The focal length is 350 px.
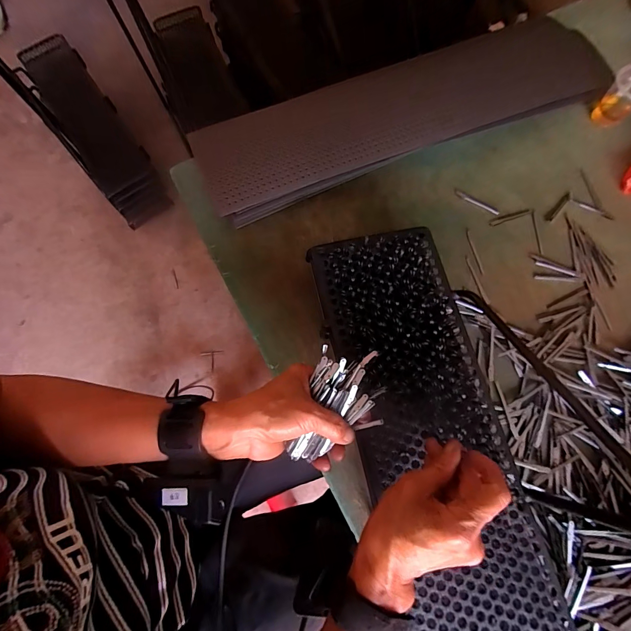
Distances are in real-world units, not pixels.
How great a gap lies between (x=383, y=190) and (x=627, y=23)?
0.601 m

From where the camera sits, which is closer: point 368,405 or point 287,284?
point 368,405

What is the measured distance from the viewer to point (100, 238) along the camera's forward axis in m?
1.087

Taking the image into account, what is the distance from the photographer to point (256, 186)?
1.523 ft

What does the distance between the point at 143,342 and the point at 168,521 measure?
76.8 cm

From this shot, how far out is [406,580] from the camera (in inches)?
10.25

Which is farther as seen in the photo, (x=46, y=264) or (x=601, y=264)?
(x=46, y=264)

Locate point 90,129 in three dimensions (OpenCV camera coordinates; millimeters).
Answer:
(-572, -473, 887)

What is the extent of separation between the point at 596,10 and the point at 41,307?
57.55 inches

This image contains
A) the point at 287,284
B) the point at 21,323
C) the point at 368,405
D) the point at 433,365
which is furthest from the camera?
the point at 21,323

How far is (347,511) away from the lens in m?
0.387

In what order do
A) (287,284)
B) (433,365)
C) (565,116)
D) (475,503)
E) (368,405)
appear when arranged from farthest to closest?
(565,116) > (287,284) > (433,365) > (368,405) > (475,503)

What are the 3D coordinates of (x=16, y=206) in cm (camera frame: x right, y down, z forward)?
(-93.1, -33.9, 108.7)

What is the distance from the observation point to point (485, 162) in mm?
533

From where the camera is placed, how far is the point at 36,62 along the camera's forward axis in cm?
101.7

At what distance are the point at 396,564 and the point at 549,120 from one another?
0.674 m

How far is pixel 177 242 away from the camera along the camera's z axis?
1085mm

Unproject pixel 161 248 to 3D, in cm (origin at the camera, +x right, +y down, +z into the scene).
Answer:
(-47.6, -20.8, 108.3)

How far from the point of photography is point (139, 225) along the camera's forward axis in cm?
106.9

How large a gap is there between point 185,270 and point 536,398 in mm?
959

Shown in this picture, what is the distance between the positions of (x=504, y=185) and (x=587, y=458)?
381 mm

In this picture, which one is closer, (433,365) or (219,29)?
(433,365)

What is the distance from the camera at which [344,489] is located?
1.287 ft
